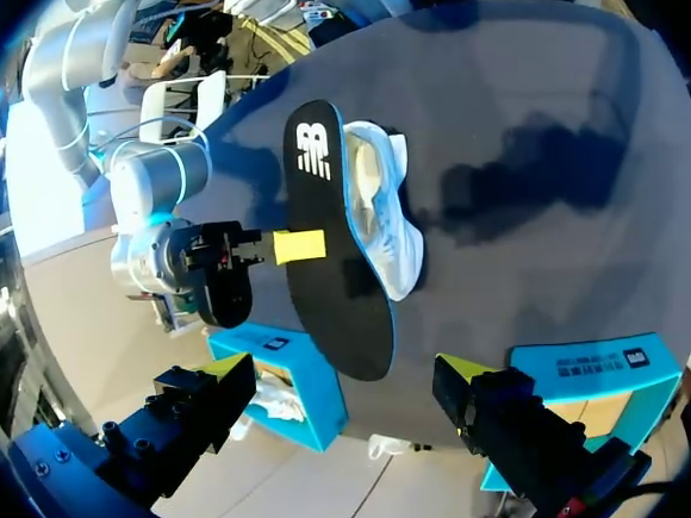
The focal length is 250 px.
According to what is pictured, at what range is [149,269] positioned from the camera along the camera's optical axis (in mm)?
238

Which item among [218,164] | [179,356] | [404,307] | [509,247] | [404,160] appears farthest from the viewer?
[179,356]

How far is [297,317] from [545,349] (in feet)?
1.83

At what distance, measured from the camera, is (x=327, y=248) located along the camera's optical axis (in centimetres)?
20.3

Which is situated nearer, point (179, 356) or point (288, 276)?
point (288, 276)

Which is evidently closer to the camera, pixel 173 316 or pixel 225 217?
pixel 225 217

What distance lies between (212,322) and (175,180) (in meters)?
0.23

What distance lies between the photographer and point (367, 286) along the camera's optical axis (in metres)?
0.20

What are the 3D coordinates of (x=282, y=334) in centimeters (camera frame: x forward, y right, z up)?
(62.4, -16.3, -19.5)

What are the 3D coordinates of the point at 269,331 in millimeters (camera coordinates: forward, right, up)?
(651, -208, -199)

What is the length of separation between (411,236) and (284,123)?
14.57 inches

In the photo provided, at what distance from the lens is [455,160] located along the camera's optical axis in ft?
1.13

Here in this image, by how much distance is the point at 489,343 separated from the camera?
0.38 m

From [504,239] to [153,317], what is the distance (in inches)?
102.65

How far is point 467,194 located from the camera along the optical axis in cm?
35.1

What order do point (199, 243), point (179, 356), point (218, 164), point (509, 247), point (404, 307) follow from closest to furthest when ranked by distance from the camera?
1. point (199, 243)
2. point (509, 247)
3. point (404, 307)
4. point (218, 164)
5. point (179, 356)

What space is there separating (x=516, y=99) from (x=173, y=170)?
52.9cm

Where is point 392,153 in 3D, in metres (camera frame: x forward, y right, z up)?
(0.352, 0.071, 0.160)

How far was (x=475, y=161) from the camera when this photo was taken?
32.9 cm

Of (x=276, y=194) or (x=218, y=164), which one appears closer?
(x=276, y=194)

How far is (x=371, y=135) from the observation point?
31.4cm

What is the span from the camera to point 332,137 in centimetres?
19.0

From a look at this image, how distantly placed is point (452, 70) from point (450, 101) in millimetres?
61
